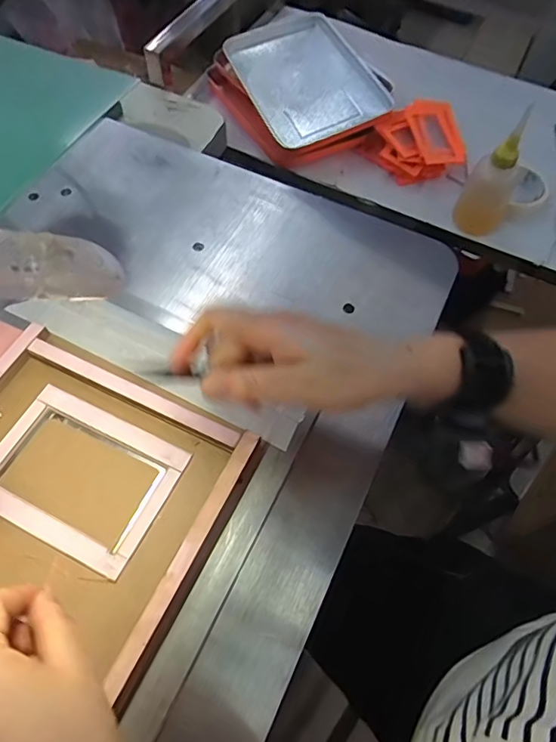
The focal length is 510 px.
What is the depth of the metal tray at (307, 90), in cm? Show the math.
Edges: (275, 21), (341, 134)
True size ~ 20.4 cm
Apparent size = sqrt((341 - 275)**2 + (134 - 21)**2) = 131 px
Distance from the camera = focal length * true size / apparent size = 510 * 20.4 / 131 = 79.4 cm
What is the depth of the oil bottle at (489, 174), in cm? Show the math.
Edges: (530, 105), (469, 235)
True size ~ 18.4 cm
Apparent size = sqrt((530 - 469)**2 + (235 - 105)**2) = 144 px
Distance from the camera = focal length * true size / apparent size = 510 * 18.4 / 144 = 65.2 cm
